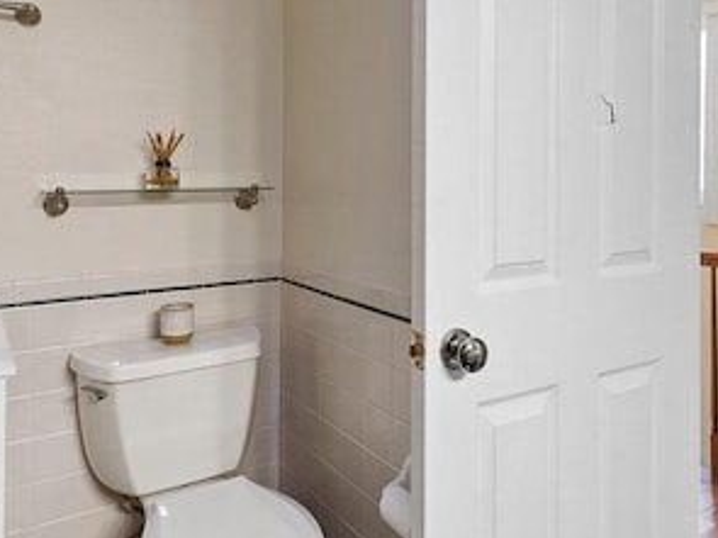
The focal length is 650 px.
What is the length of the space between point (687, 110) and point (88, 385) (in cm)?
149

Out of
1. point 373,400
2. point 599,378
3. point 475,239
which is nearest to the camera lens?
point 475,239

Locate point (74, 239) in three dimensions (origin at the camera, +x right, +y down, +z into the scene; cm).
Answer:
(-74, -8, 165)

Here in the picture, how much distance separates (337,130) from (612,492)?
1015 mm

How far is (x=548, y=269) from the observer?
116cm

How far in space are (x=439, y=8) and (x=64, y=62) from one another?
1077mm

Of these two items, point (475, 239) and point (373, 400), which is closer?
point (475, 239)

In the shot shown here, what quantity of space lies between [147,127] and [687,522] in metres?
1.58

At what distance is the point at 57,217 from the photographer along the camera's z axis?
162 centimetres

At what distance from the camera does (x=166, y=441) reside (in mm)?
1646

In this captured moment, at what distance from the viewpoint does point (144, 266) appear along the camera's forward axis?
1.76 metres

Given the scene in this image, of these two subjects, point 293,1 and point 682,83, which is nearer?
point 682,83

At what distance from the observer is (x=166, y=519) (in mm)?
1516

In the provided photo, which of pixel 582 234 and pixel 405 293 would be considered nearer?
pixel 582 234

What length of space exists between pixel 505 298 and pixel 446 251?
16cm

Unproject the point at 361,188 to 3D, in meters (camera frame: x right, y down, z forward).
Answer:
(0.00, -0.20, 1.59)

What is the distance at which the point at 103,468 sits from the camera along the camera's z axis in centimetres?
164

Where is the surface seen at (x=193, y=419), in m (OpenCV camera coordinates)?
(-0.42, 0.37, 1.68)

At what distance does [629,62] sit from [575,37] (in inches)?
6.3

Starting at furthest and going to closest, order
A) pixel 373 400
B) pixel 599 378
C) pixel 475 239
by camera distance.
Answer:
pixel 373 400 → pixel 599 378 → pixel 475 239

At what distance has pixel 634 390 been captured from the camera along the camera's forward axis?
1335 millimetres

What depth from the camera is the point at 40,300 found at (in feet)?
5.29

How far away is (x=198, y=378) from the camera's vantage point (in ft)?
5.47
